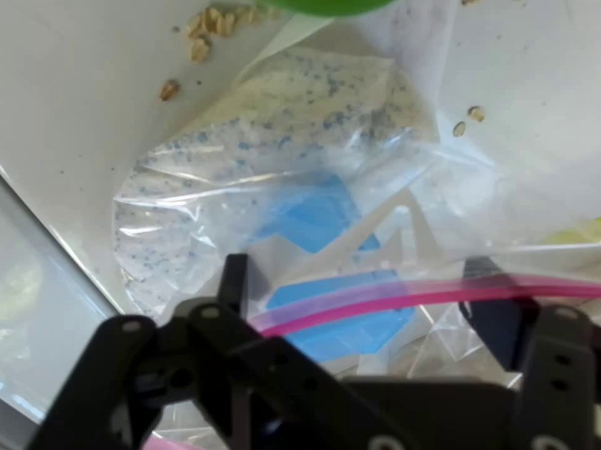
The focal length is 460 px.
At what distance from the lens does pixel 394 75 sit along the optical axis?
194 mm

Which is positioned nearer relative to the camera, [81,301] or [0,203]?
[0,203]

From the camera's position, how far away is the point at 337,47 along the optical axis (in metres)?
0.192

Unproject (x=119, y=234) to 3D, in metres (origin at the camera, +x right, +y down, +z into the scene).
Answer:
(-0.083, 0.004, 0.206)

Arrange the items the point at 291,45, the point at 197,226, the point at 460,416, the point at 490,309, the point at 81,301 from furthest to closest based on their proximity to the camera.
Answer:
1. the point at 81,301
2. the point at 197,226
3. the point at 291,45
4. the point at 490,309
5. the point at 460,416

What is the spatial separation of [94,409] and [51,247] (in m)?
0.154

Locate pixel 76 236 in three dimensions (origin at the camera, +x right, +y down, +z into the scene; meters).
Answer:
(-0.106, 0.005, 0.210)

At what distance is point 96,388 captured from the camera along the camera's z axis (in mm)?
87

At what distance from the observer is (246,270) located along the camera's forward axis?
14.4 centimetres

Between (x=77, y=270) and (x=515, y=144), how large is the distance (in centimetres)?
24.4

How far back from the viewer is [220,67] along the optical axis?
182 millimetres

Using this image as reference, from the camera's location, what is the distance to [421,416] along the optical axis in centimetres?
8.7

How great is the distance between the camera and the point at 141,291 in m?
0.231

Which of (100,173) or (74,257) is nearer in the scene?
(100,173)

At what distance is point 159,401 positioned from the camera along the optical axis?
0.112m

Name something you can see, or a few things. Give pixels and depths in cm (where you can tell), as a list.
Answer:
- bag [189,180]: 19.7 cm
- pink zip strip [364,309]

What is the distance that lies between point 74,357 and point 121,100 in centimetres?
16.1

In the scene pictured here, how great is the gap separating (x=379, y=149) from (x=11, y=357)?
8.76 inches
